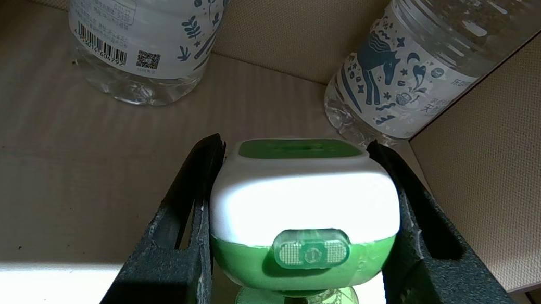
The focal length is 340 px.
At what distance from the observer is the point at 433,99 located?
0.197 m

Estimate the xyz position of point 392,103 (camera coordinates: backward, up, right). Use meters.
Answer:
(-0.203, 0.029, 0.074)

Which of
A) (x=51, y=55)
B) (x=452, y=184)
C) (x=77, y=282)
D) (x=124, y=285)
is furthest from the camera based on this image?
(x=452, y=184)

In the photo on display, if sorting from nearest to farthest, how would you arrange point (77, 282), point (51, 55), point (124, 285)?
point (124, 285)
point (77, 282)
point (51, 55)

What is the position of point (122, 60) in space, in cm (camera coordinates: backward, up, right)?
(-15.0, 4.1, -6.6)

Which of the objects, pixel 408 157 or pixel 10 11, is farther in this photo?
pixel 408 157

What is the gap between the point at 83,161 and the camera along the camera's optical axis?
5.79 inches

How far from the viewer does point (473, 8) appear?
160 millimetres

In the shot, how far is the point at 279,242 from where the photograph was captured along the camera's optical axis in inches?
2.71

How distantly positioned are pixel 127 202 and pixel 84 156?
29mm

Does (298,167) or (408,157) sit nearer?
(298,167)

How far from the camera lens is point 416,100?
0.649 feet

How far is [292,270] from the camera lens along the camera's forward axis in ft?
0.236

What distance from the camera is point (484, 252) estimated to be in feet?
0.670

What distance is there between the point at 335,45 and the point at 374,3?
0.120 feet

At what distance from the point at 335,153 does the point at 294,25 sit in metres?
0.154

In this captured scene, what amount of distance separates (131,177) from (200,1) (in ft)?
0.268

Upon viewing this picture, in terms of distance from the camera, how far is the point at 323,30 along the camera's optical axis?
221 millimetres

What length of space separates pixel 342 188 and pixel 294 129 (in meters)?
0.147

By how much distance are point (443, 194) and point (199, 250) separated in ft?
0.713

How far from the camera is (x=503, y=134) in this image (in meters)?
0.207

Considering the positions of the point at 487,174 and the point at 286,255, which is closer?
the point at 286,255

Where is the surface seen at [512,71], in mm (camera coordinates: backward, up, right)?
(-210, 51, 151)
